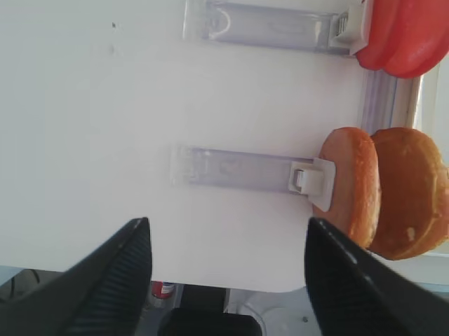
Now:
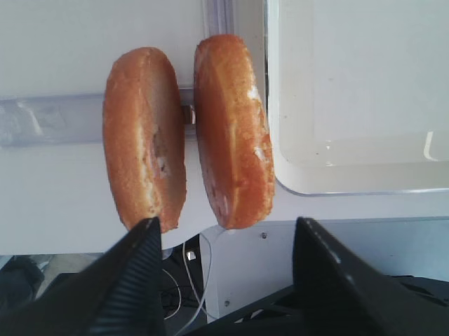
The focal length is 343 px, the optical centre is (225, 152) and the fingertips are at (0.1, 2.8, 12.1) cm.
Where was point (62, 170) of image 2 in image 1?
[228, 209]
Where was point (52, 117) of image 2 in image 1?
[231, 167]
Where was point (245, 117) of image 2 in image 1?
[441, 174]
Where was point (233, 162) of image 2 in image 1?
[433, 200]
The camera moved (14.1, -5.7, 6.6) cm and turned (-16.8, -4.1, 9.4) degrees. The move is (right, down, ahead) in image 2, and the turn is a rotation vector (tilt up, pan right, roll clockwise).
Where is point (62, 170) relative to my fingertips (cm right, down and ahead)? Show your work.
Same point in image 1: (228, 209)
Lens distortion: small
Without the rotation = (228, 209) rotated by (16.8, 4.1, -9.4) degrees = (254, 105)
Parallax in x = 254 − 62 = 192 px
Pixels from centre = 254 − 225 = 29 px
Depth = (focal length × move right − pixels from centre × move ahead) ÷ parallax = (343 × 14.1 − 29 × 6.6) ÷ 192 = (4836.3 − 191.4) ÷ 192 = 4644.9 ÷ 192 = 24.2 cm
Right of the camera = (x − centre x) × depth ÷ focal length = (62 − 225) × 24.2 ÷ 343 = -11.5 cm
Down from the camera = (y − centre y) × depth ÷ focal length = (170 − 152) × 24.2 ÷ 343 = 1.3 cm
Offset = (right, down, depth) − fingertips = (-11.5, 1.3, 24.2) − (0.1, 2.8, 12.1) = (-11.6, -1.5, 12.1) cm
Would closing now pinch that exact spot? no
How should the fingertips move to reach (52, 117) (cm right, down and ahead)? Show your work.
Same point in image 1: (231, 167)
Lens distortion: small
Without the rotation = (231, 167) rotated by (16.8, 4.1, -9.4) degrees = (250, 62)
Parallax in x = 250 − 52 = 198 px
Pixels from centre = 250 − 225 = 25 px
Depth = (focal length × move right − pixels from centre × move ahead) ÷ parallax = (343 × 14.1 − 25 × 6.6) ÷ 198 = (4836.3 − 165) ÷ 198 = 4671.3 ÷ 198 = 23.6 cm
Right of the camera = (x − centre x) × depth ÷ focal length = (52 − 225) × 23.6 ÷ 343 = -11.9 cm
Down from the camera = (y − centre y) × depth ÷ focal length = (117 − 152) × 23.6 ÷ 343 = -2.4 cm
Offset = (right, down, depth) − fingertips = (-11.9, -2.4, 23.6) − (0.1, 2.8, 12.1) = (-12.0, -5.2, 11.5) cm
Would closing now pinch that exact spot? no
